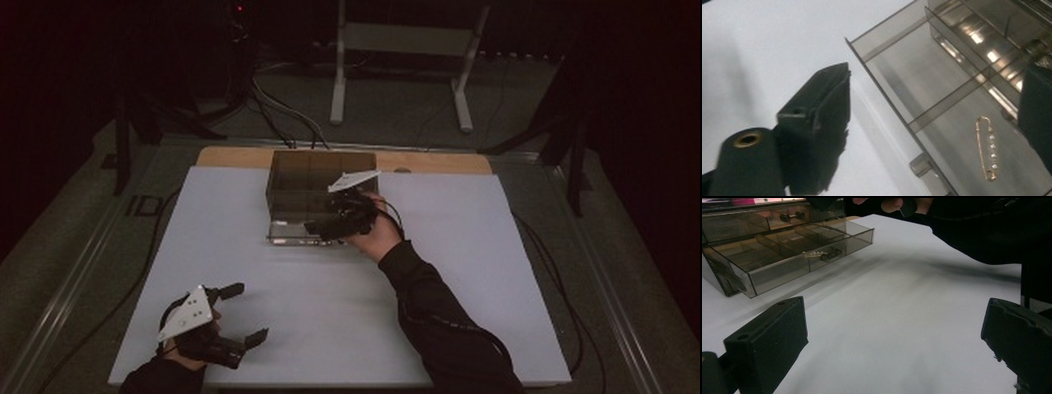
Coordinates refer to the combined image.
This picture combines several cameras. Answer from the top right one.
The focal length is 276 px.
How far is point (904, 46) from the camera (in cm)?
26.3
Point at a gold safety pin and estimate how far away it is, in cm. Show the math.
Location: (986, 147)
Endpoints: (982, 116), (992, 180)
Size in the image = √((992 - 982)² + (180 - 116)²) = 65 px
Physical size ≈ 4.6 cm
Distance from the camera = focal length × physical size / size in the image = 276 × 4.6 / 65 = 19.5 cm
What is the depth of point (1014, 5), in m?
0.140
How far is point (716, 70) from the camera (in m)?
0.281
